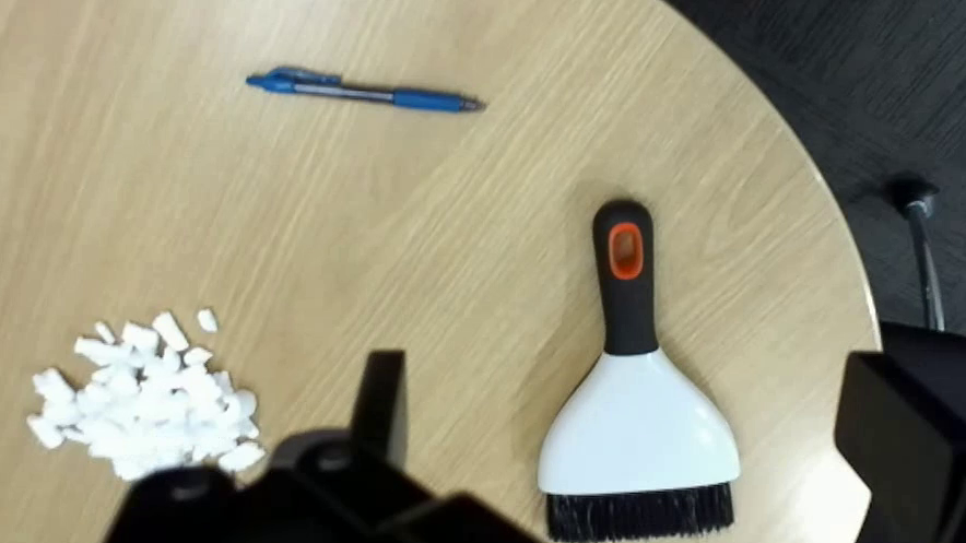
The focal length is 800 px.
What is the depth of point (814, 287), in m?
0.53
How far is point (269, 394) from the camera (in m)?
0.59
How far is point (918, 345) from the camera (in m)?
0.87
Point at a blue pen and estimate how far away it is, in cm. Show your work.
Position in the image: (365, 93)
Opposite edges: (249, 76), (484, 104)
Apparent size = sqrt((484 - 249)**2 + (104 - 76)**2) = 237 px
Physical size ~ 13.8 cm
Depth = focal length * physical size / apparent size = 800 * 13.8 / 237 = 46.6 cm
